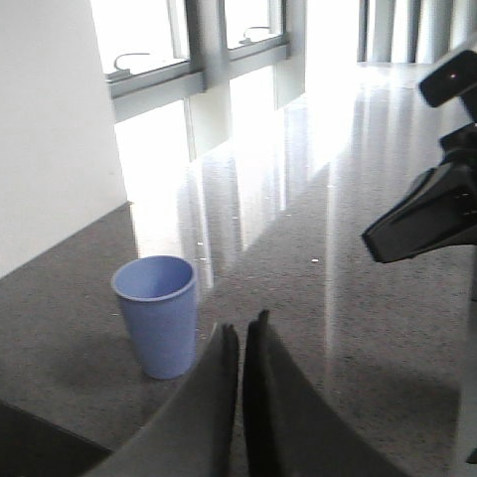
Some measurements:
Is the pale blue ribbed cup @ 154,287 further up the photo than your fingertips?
Yes.
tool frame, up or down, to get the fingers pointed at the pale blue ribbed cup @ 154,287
Down.
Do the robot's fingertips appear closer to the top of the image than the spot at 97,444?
Yes.
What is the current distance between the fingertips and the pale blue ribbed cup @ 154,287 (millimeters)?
Approximately 415 mm.
